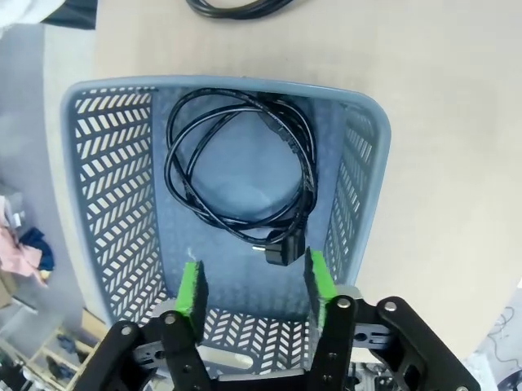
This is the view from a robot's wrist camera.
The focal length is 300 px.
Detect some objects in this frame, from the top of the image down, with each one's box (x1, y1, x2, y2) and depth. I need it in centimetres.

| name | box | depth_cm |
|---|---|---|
| blue plastic basket | [63, 77, 390, 373] | 31.5 |
| black power cable | [164, 88, 317, 261] | 31.3 |
| pink cloth | [0, 196, 45, 283] | 168.8 |
| dark blue cloth | [20, 227, 55, 271] | 176.7 |
| dark blue cloth | [56, 335, 77, 354] | 212.9 |

